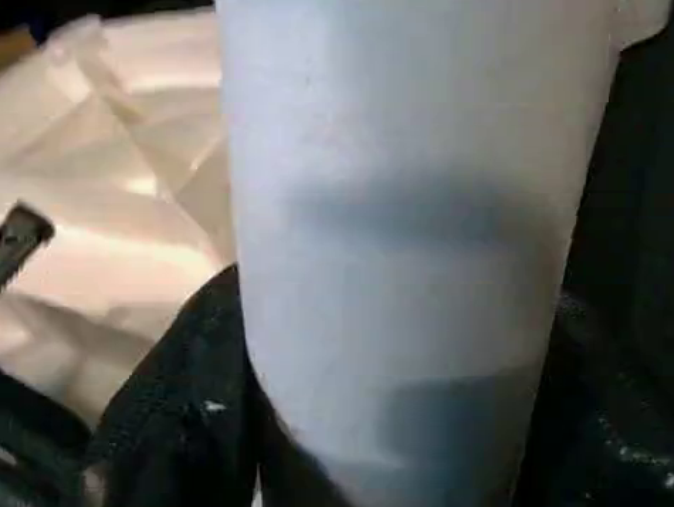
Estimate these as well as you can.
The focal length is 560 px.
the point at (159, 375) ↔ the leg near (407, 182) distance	3.8 cm
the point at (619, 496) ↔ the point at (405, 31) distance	5.3 cm
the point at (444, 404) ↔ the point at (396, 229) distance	2.2 cm
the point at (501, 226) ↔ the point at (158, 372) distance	4.3 cm
